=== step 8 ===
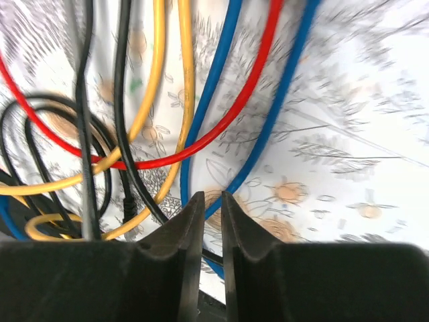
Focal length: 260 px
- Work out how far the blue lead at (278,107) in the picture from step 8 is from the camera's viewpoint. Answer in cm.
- 14.5 centimeters
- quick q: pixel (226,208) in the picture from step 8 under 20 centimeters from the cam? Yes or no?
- Yes
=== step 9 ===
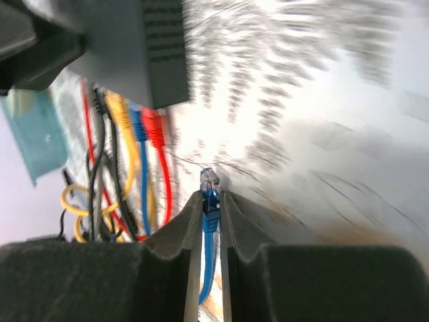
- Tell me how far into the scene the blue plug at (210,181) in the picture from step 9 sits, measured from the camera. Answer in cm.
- 14.7 centimeters
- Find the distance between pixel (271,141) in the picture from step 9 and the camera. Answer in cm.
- 11.2 centimeters
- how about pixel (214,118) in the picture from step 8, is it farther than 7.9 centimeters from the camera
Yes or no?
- Yes
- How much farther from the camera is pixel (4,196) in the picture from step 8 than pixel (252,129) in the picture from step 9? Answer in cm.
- 18.8 centimeters
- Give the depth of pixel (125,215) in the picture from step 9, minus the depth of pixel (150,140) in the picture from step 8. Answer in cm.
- 6.8 centimeters
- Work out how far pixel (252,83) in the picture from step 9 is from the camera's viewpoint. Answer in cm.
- 10.9 centimeters
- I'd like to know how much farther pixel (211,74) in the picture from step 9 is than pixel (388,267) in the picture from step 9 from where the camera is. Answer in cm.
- 9.4 centimeters
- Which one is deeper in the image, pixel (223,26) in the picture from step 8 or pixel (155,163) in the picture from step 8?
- Pixel (155,163) in the picture from step 8
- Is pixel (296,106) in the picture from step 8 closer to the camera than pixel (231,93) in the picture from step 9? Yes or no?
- No
